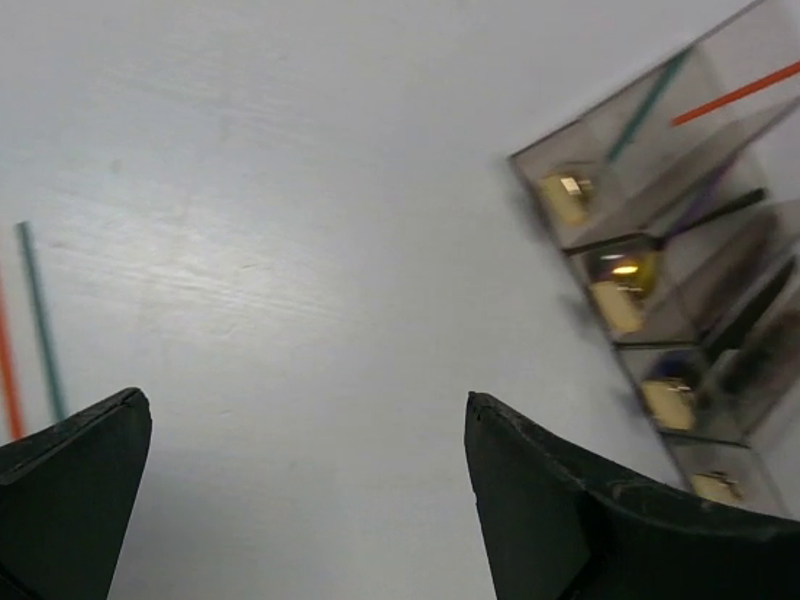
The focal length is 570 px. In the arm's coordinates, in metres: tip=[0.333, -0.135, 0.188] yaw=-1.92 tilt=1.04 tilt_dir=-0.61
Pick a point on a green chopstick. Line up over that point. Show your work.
Green chopstick: at (38, 319)
Going straight down, the gripper lands at: (190, 400)
Gap right in the picture: about -0.077 m
Gap up in the picture: about 0.041 m
Picture right, in the arm's axes = (cos(yaw), sin(yaw)) = (cos(-1.92), sin(-1.92)) = (-0.342, -0.940)
Picture up, in the arm's axes = (-sin(yaw), cos(yaw)) = (0.940, -0.342)
Move = gap right * picture right + gap up * picture up = -0.077 * (-0.342, -0.940) + 0.041 * (0.940, -0.342) = (0.065, 0.058) m
New position = tip + move = (0.333, -0.135) + (0.065, 0.058) = (0.398, -0.077) m
Length of the move = sqrt(0.065^2 + 0.058^2) = 0.087 m
Lined up before the move (within 0.02 m)? 0.087 >= 0.02, so no
